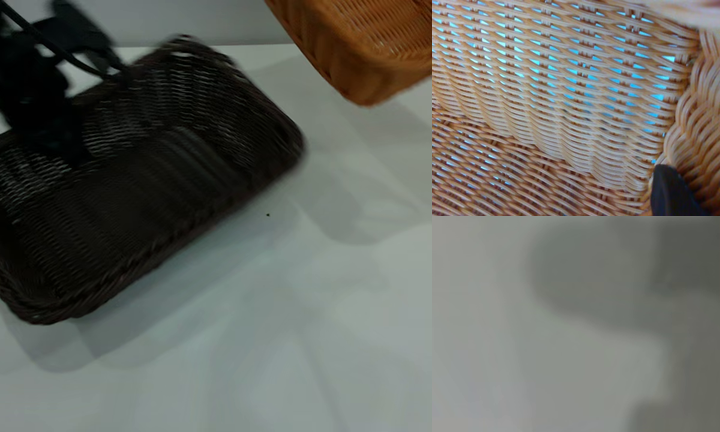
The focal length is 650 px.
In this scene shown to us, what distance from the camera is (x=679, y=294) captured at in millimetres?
195

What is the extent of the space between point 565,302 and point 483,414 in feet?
0.146

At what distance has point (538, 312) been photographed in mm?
201

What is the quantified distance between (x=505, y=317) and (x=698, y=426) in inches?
2.64

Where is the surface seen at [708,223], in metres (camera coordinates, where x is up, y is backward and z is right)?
(0.029, -0.192, 0.038)

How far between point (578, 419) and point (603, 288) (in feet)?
0.135

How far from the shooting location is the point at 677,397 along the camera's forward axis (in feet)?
0.645

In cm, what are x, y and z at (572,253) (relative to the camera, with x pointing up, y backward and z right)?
(2.1, -19.8, -0.1)

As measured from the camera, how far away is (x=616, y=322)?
0.198m

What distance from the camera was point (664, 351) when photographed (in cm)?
19.6

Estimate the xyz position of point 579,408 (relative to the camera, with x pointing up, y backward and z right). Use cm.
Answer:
(-2.6, -20.1, 0.1)

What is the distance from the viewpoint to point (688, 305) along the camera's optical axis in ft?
0.638

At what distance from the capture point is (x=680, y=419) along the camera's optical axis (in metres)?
0.197

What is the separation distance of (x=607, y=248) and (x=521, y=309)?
0.032 meters

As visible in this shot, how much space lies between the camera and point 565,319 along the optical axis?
0.656ft

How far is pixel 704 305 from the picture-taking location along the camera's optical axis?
0.194 meters
